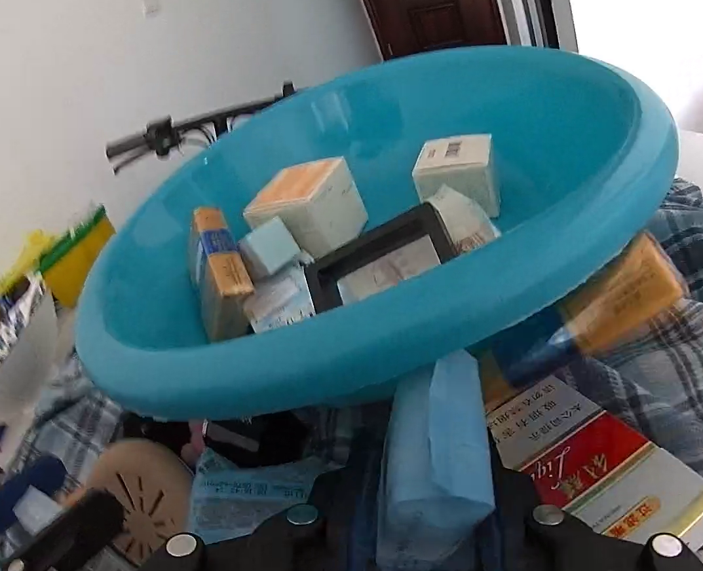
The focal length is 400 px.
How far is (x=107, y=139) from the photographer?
0.907 meters

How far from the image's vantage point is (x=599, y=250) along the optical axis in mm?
82

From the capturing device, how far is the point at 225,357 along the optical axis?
9.7 cm

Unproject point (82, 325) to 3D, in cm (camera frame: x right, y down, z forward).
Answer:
(-13.5, 1.4, 16.7)

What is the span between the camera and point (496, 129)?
10.59 inches

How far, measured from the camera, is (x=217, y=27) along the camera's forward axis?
135.1 centimetres

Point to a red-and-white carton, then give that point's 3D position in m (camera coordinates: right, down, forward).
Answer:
[609,481], at (0.075, 0.057, 0.091)

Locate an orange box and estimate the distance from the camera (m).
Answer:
(622, 291), 0.099 m

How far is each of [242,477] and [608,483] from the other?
0.124 metres

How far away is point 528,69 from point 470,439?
10.26 inches

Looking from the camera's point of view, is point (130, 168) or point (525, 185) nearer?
point (525, 185)

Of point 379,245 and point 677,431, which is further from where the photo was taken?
point 379,245

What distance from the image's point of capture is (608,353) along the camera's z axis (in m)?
0.142

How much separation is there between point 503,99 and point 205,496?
0.299 metres

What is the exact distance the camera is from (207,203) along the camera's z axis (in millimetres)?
317

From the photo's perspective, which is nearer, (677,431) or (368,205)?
(677,431)

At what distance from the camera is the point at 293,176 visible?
0.286m

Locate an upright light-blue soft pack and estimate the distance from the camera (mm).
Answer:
[432,442], 74 mm

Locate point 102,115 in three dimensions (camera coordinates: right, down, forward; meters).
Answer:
(-0.699, -0.481, 0.884)

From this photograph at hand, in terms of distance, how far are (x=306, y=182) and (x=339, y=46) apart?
289.1 centimetres
